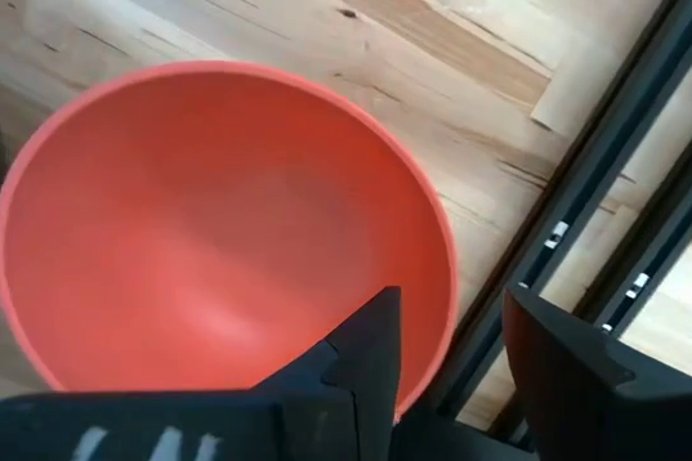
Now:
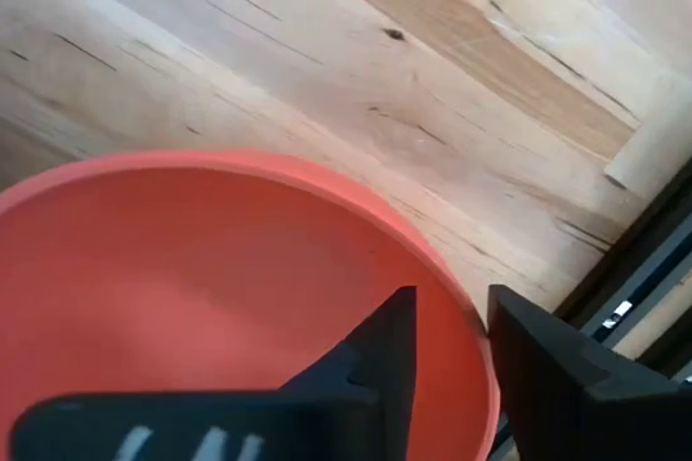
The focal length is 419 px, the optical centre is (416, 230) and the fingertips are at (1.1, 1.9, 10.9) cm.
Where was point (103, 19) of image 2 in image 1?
[119, 15]
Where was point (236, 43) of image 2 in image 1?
[223, 27]
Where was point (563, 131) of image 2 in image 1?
[493, 84]
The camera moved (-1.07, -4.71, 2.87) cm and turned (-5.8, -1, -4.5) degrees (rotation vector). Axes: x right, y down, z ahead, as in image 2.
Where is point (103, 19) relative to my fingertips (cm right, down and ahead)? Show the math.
Match in image 1: (119, 15)
Lens distortion: small
With the camera's turn undone = (119, 15) rotated by (5.8, 1, 4.5) degrees = (132, -63)
Shift in y = -63 - 19 = -82 px
Pixels from centre = -63 - 230 = -293 px
Depth = (focal length * move down - pixels from centre * move ahead) / shift = (419 * (-4.71) - (-293) * 2.87) / (-82) = (-1973.49 - (-840.91)) / (-82) = -1132.58 / (-82) = 13.8 cm
Right of the camera = (x - centre x) * depth / focal length = (103 - 416) * 13.8 / 419 = -10.3 cm
Down from the camera = (y - centre y) * depth / focal length = (19 - 230) * 13.8 / 419 = -6.9 cm
From the fingertips = (right, down, depth) - fingertips = (-10.3, -6.9, 13.8) - (1.1, 1.9, 10.9) = (-11.4, -8.8, 2.9) cm
Between the fingers? no
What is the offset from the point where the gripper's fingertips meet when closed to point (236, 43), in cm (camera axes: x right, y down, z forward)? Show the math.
Match in image 1: (223, 27)
Lens distortion: small
With the camera's turn undone = (223, 27) rotated by (5.8, 1, 4.5) degrees = (240, -42)
Shift in y = -42 - 43 = -85 px
Pixels from centre = -42 - 230 = -272 px
Depth = (focal length * move down - pixels from centre * move ahead) / shift = (419 * (-4.71) - (-272) * 2.87) / (-85) = (-1973.49 - (-780.64)) / (-85) = -1192.85 / (-85) = 14.0 cm
Right of the camera = (x - centre x) * depth / focal length = (236 - 416) * 14.0 / 419 = -6.0 cm
Down from the camera = (y - centre y) * depth / focal length = (43 - 230) * 14.0 / 419 = -6.2 cm
From the fingertips = (right, down, depth) - fingertips = (-6.0, -6.2, 14.0) - (1.1, 1.9, 10.9) = (-7.1, -8.1, 3.1) cm
Between the fingers? no
